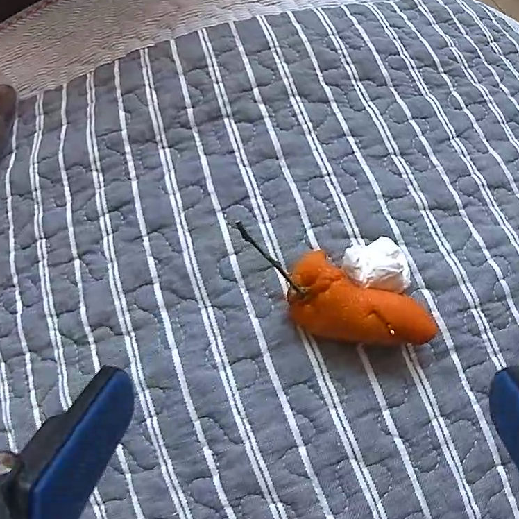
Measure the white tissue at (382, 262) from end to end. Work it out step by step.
Physical size: about 3.1 cm
Opposite edges: (343, 255), (408, 267)
Apparent size = sqrt((408 - 343)^2 + (267 - 255)^2) = 66 px
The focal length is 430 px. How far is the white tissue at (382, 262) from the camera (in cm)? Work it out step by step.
Distance = focal length * physical size / apparent size = 430 * 3.1 / 66 = 20.2 cm
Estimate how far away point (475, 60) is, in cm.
27.7
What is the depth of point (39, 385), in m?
0.184
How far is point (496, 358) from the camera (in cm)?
19.9
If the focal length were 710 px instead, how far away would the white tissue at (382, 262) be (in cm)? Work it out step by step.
Distance = focal length * physical size / apparent size = 710 * 3.1 / 66 = 33.3 cm
